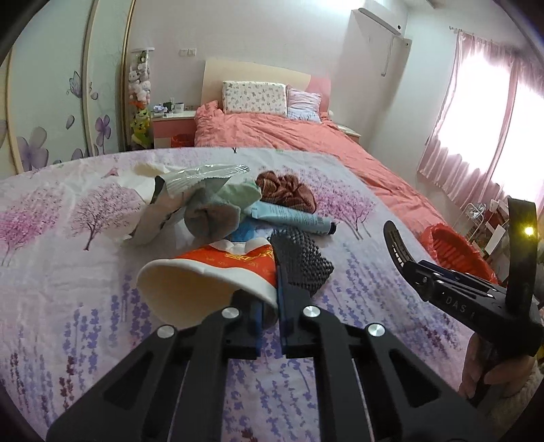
Q1. The surface at x=190, y=133 and the surface at x=426, y=184: which of them is farther from the lens?
A1. the surface at x=426, y=184

Q2. Give me the range from the camera to the surface at x=194, y=165.
A2. ~1.2 ft

Q3. Between the surface at x=106, y=210 and the surface at x=420, y=141, which is nearer the lens?
A3. the surface at x=106, y=210

